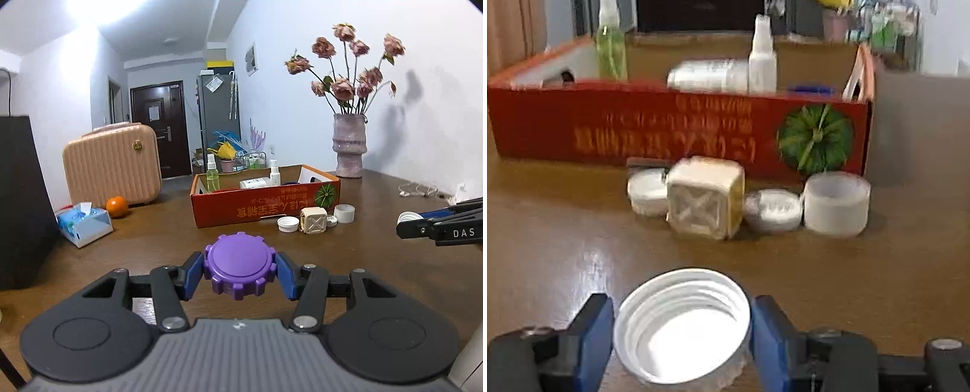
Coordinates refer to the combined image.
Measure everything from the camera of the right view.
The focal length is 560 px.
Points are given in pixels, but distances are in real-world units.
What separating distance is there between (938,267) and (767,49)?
31.6 centimetres

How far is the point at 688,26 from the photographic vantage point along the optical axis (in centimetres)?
490.4

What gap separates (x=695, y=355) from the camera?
14.5 cm

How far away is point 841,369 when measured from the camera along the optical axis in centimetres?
9.3

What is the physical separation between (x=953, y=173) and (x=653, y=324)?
37.0 cm

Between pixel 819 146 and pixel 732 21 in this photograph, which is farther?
pixel 732 21

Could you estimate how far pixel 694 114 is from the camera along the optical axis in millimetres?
419

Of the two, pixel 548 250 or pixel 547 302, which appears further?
pixel 548 250

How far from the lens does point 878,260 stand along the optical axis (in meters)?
0.335

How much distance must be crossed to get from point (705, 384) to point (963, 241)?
27.1 centimetres

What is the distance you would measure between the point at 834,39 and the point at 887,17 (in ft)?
2.608

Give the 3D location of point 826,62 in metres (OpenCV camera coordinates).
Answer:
(0.111, -0.149, 0.600)

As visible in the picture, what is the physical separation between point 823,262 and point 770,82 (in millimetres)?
284

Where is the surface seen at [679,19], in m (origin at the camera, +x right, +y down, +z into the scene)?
(-0.440, -1.626, 4.890)

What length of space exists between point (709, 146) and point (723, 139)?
0.043 feet

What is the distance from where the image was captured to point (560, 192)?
417 mm

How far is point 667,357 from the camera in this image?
0.479 ft

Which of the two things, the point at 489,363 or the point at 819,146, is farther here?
the point at 819,146

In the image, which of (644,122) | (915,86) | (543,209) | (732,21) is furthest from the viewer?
(732,21)

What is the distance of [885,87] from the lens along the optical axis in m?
0.679

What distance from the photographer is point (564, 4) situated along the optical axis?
135.37 inches

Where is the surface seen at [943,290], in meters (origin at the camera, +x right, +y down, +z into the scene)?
(0.127, 0.056, 0.305)

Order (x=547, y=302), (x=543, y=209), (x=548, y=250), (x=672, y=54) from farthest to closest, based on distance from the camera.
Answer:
(x=672, y=54) > (x=543, y=209) > (x=548, y=250) > (x=547, y=302)
